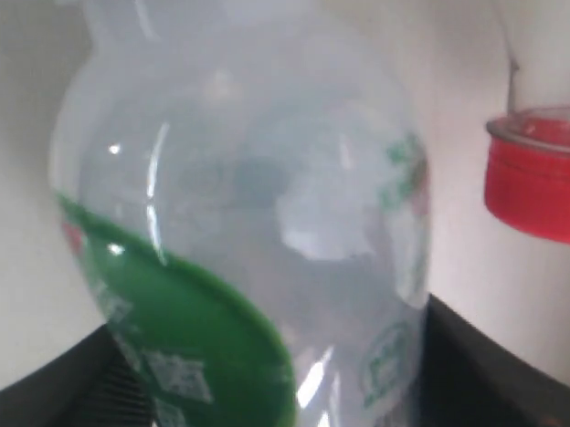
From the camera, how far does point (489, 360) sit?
85 mm

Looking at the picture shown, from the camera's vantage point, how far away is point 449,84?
111 millimetres

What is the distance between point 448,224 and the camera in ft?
0.414

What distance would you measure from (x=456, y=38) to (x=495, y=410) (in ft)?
0.265

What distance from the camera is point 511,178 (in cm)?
8.0

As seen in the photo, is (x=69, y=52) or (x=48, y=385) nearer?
(x=48, y=385)

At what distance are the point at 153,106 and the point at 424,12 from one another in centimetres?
6.7

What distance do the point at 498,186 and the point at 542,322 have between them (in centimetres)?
8.2

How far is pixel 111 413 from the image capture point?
8.1 cm

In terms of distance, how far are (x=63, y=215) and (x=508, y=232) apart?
0.395 feet

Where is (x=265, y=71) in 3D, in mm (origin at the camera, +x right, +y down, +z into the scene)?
(-5, -34, 107)

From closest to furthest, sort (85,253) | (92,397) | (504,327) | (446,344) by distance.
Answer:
(92,397)
(446,344)
(85,253)
(504,327)

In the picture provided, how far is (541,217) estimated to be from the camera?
7.9cm

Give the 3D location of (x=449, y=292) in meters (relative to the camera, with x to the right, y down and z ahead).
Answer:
(0.049, 0.023, 0.136)

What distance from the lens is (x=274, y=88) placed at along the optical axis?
108 mm

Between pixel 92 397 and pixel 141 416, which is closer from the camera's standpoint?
pixel 92 397

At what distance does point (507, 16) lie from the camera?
0.105 meters
